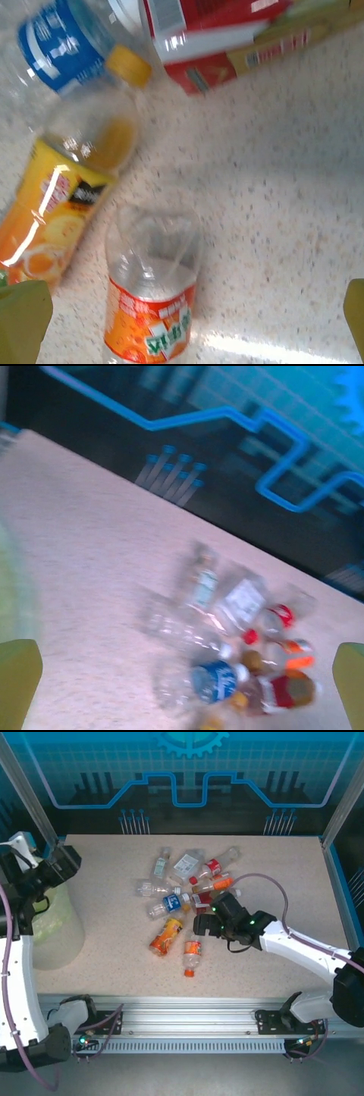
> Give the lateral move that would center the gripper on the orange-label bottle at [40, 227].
left 0.102 m
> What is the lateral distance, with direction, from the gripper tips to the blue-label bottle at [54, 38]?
left 0.092 m
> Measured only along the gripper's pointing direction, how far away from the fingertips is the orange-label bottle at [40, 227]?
0.093 m
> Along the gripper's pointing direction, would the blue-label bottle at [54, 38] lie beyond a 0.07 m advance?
yep
